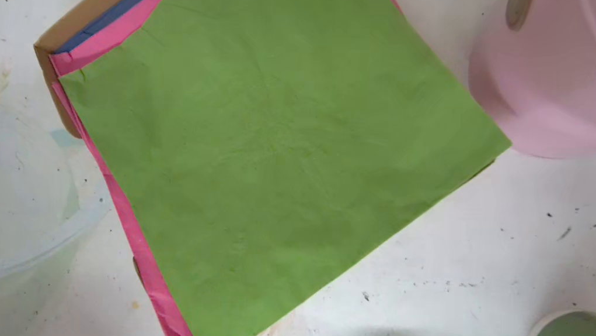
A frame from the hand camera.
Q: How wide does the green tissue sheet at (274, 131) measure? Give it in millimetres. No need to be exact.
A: 196 mm
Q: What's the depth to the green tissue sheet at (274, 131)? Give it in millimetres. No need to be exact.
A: 235 mm
